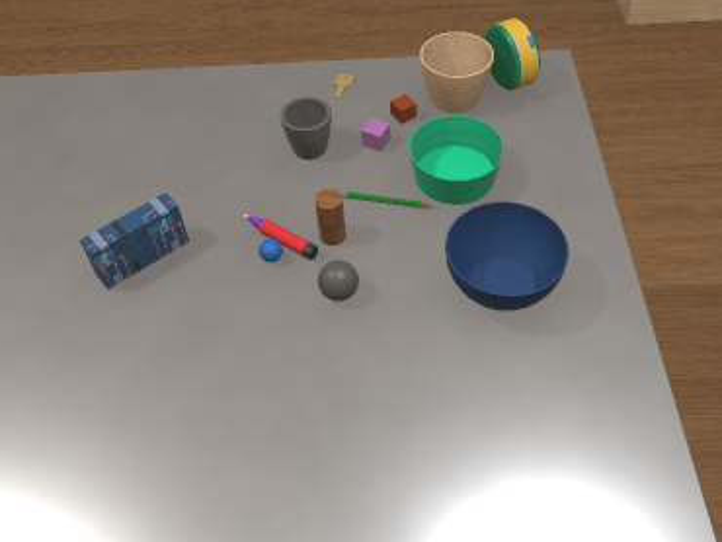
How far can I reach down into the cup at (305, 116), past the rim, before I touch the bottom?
51 mm
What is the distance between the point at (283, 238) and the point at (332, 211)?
69 mm
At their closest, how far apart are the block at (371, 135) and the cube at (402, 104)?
29 mm
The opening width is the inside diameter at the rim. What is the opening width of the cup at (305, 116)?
51 mm
